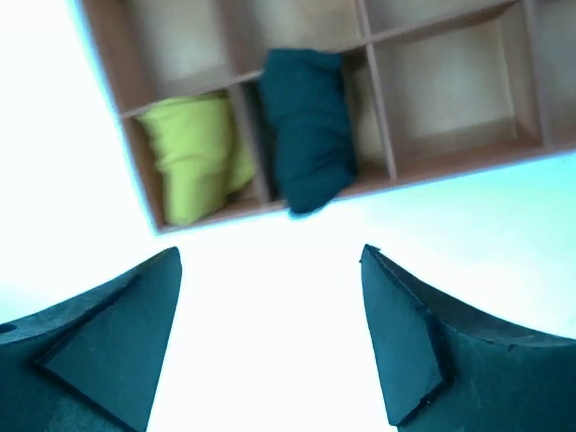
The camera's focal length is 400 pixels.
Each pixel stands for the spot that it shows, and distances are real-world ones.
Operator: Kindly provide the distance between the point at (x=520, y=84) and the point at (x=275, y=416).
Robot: A string stretched from the point at (x=520, y=84) to the point at (x=275, y=416) would measure 34.1 centimetres.
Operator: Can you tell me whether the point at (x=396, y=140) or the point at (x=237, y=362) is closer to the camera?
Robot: Of the two, the point at (x=396, y=140) and the point at (x=237, y=362), the one nearest the camera is the point at (x=396, y=140).
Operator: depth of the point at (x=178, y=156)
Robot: From where the picture was taken, the point at (x=178, y=156) is about 26.2 centimetres away.
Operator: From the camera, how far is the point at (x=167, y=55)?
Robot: Looking through the camera, the point at (x=167, y=55) is about 30.2 centimetres away.
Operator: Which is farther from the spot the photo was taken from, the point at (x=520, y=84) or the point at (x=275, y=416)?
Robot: Of the point at (x=520, y=84) and the point at (x=275, y=416), the one with the larger depth is the point at (x=275, y=416).
